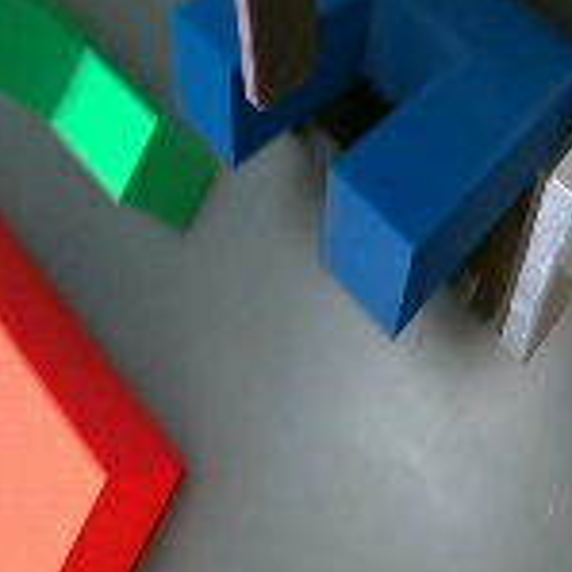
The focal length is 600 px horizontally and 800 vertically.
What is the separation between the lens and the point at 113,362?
0.306 metres

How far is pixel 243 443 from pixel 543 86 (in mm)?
166

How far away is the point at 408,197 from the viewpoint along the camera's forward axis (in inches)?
6.25

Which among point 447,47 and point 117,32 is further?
point 117,32

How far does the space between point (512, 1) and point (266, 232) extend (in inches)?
5.00

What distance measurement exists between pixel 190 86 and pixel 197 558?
0.158 metres

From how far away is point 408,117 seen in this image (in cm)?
17.5

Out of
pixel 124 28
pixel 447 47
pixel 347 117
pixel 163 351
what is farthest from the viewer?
pixel 124 28

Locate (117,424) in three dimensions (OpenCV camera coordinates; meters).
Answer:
(-0.072, 0.045, 0.267)

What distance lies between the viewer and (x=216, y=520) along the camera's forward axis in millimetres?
272

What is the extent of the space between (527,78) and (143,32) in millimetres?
208

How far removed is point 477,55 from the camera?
19.3cm

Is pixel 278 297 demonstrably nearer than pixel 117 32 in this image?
Yes

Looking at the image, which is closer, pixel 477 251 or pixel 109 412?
pixel 477 251

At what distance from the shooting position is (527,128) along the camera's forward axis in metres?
0.178

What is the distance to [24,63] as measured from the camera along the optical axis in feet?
0.851

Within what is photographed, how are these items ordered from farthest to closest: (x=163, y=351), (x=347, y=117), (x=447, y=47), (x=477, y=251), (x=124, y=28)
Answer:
(x=124, y=28) → (x=163, y=351) → (x=347, y=117) → (x=477, y=251) → (x=447, y=47)

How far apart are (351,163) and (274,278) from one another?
0.114m

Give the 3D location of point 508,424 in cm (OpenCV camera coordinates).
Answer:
(8.6, 4.0, 22.3)

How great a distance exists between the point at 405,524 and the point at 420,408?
35 mm

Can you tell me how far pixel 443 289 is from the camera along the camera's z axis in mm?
240

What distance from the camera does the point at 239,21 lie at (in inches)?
6.39

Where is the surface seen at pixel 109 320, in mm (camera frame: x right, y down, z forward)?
(-87, 13, 310)
